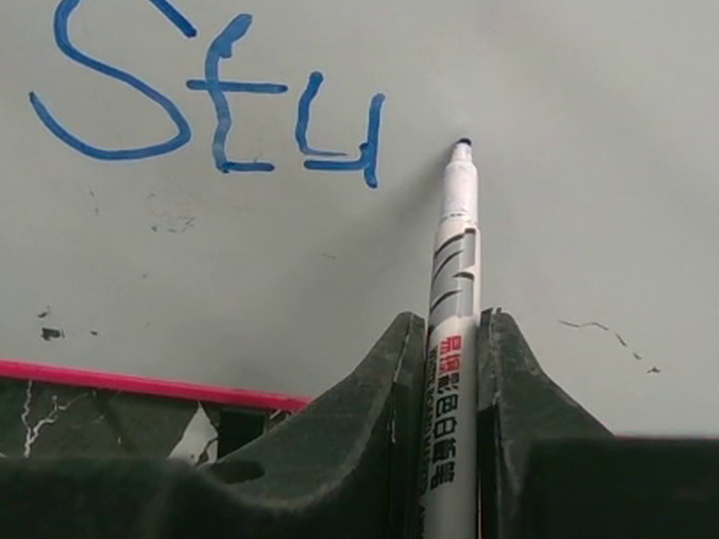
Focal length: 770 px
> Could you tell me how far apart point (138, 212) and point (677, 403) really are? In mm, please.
185
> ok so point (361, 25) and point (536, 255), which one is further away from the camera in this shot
point (536, 255)
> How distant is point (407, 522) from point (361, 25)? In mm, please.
115
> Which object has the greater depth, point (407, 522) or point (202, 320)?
point (202, 320)
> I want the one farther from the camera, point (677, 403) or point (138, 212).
point (677, 403)
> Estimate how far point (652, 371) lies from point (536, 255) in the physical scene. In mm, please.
69
